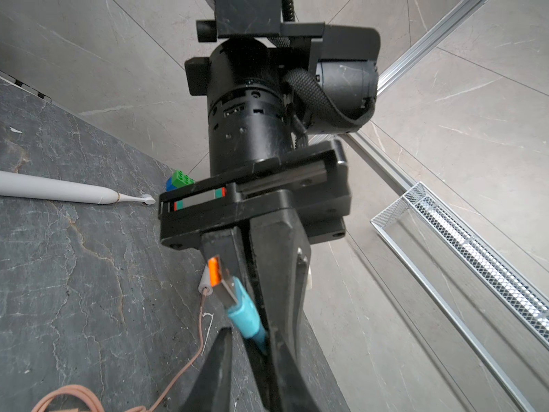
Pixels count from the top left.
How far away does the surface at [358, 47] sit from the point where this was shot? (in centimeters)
17 centimeters
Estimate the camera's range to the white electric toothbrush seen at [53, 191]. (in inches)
10 inches
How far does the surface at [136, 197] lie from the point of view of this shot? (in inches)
14 inches
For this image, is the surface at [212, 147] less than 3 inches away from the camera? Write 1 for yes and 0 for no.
0
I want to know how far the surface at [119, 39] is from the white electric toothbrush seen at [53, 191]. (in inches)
12 inches
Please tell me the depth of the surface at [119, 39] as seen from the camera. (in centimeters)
41 centimeters
